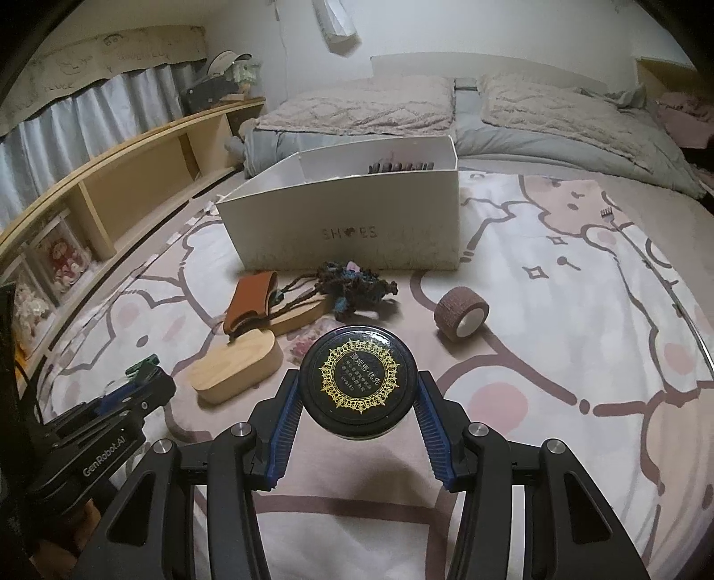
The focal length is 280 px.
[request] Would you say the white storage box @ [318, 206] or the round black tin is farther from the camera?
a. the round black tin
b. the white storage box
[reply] b
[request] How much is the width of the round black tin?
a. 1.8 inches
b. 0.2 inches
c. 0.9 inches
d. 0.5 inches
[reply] a
